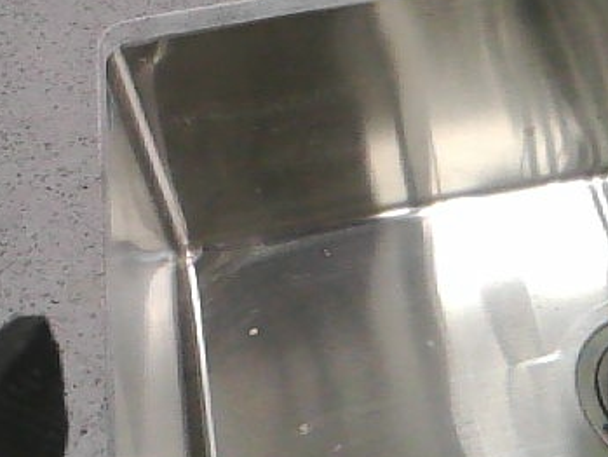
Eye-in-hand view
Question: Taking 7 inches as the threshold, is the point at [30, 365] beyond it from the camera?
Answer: No.

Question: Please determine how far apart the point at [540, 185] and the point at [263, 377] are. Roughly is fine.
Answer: Best guess: 9 inches.

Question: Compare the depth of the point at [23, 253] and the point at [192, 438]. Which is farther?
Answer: It's the point at [192, 438].

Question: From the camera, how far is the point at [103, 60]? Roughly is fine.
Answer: Roughly 17 inches.

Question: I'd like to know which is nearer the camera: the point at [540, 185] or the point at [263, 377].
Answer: The point at [263, 377] is nearer.

